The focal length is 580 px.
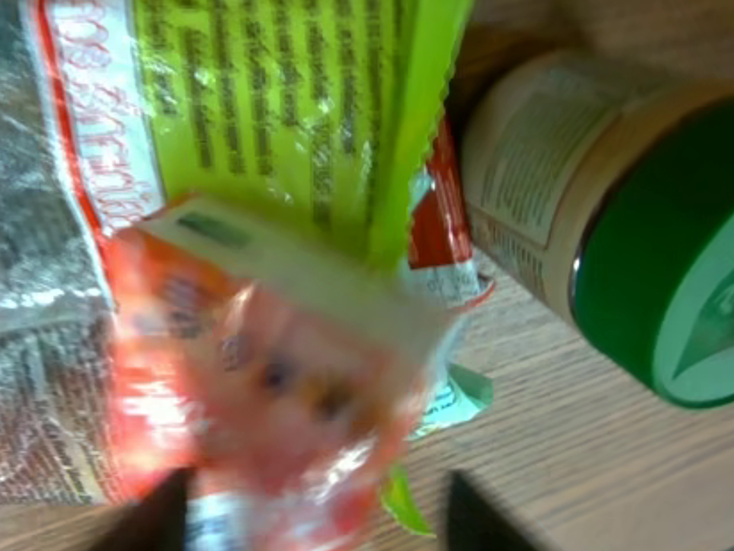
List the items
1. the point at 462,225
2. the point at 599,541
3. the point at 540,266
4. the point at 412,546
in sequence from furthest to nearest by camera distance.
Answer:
the point at 599,541 → the point at 412,546 → the point at 462,225 → the point at 540,266

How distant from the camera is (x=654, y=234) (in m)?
0.12

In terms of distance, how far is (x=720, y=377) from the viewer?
0.13 metres

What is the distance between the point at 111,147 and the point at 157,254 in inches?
0.76

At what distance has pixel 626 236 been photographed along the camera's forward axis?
120 millimetres

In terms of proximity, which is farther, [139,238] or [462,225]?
[462,225]

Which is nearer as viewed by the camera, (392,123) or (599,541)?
(392,123)

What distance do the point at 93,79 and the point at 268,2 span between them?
0.03 metres

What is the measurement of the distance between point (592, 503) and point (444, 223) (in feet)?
0.78

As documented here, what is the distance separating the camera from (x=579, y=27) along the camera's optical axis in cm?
17.6

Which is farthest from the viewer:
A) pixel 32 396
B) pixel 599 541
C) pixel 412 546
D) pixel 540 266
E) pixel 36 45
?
pixel 599 541

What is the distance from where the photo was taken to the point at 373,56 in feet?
0.31

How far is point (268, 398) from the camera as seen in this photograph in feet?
0.29

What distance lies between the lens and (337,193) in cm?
10.1

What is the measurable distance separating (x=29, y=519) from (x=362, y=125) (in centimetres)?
17.8

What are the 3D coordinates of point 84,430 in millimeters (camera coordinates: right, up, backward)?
(-62, -34, -121)

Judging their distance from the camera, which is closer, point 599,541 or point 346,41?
point 346,41

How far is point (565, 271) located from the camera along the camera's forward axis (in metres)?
0.13

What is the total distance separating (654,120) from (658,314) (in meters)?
0.04

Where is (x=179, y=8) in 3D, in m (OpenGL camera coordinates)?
(-0.029, 0.042, -0.088)

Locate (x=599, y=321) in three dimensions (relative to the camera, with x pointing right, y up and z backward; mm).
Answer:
(50, -10, -130)

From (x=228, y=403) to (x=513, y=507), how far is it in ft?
0.81

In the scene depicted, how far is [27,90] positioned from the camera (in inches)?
3.45
